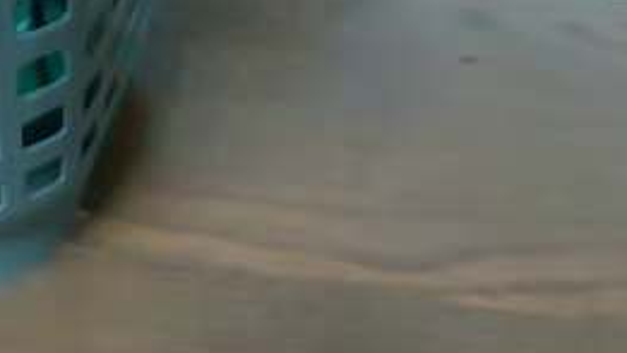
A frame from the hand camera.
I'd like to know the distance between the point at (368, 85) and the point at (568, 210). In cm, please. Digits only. 13.7
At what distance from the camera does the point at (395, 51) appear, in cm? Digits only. 49.6
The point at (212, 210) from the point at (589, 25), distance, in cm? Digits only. 34.0
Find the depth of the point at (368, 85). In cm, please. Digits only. 46.0
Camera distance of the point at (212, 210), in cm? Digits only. 35.6
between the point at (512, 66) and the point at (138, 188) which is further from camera point at (512, 66)
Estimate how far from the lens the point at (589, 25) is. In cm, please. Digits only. 56.3
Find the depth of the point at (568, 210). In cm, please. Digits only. 39.0
